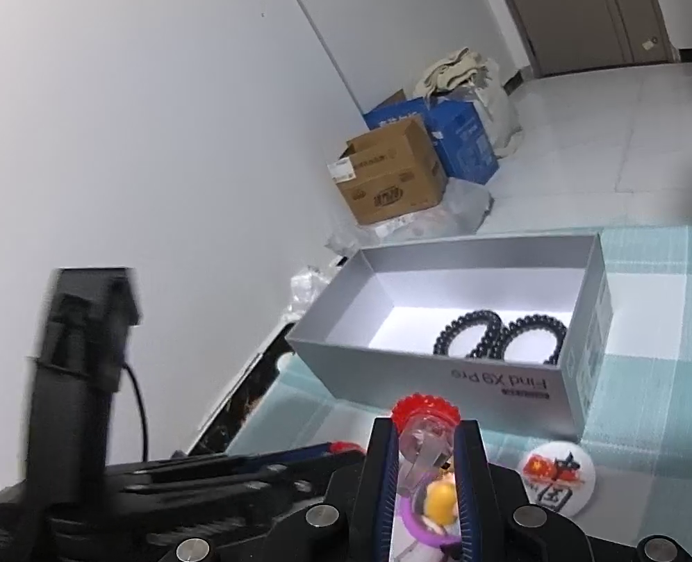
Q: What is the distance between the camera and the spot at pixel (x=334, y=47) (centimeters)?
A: about 128.7 cm
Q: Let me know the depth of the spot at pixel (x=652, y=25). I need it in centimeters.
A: about 150.4 cm
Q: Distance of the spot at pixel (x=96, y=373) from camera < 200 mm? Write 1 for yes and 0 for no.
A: 1
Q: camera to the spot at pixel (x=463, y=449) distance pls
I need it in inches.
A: about 3.9 in
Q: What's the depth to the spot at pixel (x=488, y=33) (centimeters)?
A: about 197.3 cm
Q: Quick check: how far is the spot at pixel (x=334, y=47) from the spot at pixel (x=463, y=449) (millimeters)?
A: about 1448 mm
